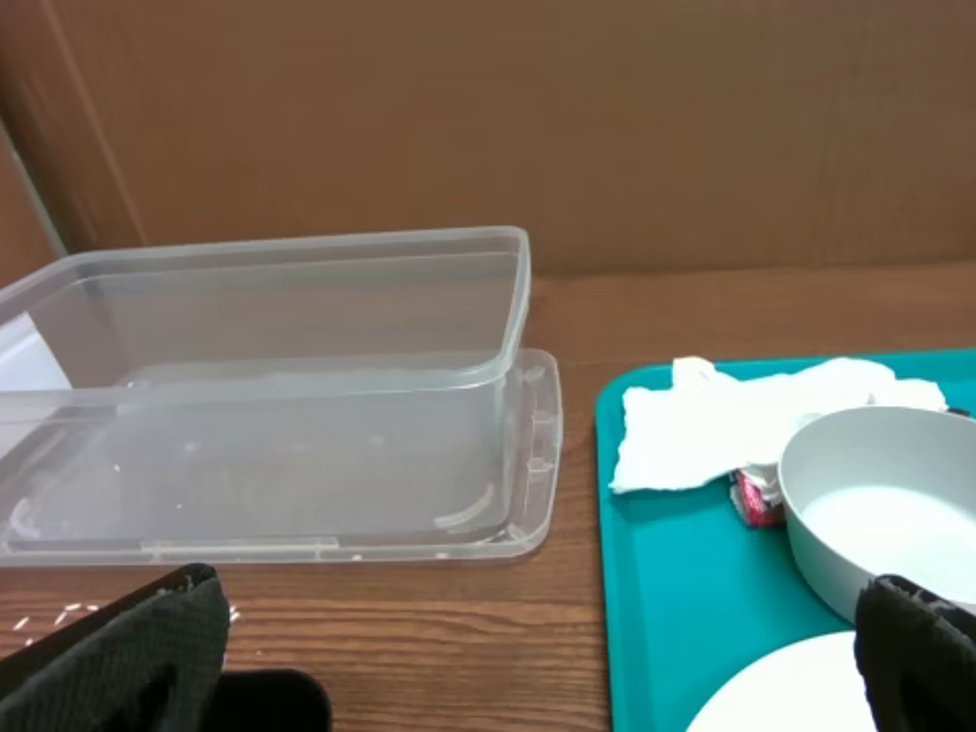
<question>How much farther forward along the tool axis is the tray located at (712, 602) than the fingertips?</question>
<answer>About 143 millimetres</answer>
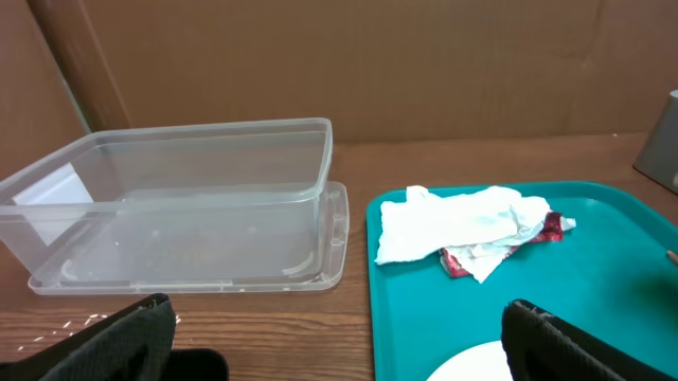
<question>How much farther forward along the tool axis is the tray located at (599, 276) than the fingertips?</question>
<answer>About 170 millimetres</answer>
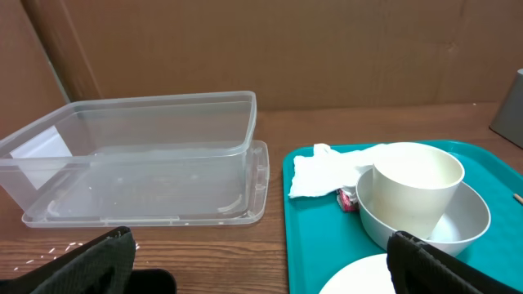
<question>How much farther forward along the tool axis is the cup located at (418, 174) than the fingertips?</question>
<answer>About 156 millimetres</answer>
